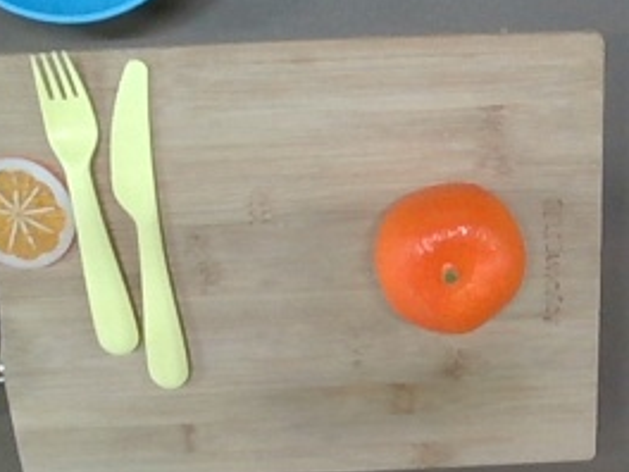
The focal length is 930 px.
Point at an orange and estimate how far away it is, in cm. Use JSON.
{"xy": [449, 256], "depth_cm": 43.5}
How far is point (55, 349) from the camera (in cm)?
50.0
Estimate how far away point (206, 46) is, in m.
0.46
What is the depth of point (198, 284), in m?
0.49
